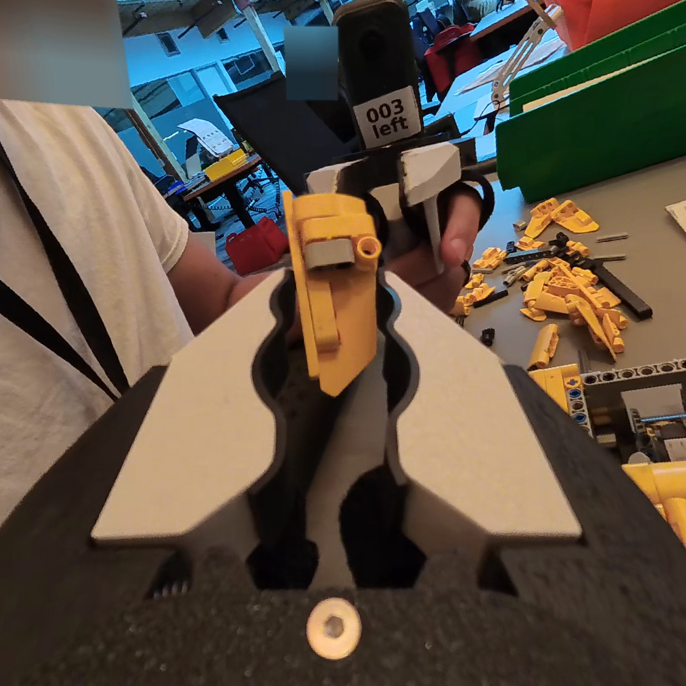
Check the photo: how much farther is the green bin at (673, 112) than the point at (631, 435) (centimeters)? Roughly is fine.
18

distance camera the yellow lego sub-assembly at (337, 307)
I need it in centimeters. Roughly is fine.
14

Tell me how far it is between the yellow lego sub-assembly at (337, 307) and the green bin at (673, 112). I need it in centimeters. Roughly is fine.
46

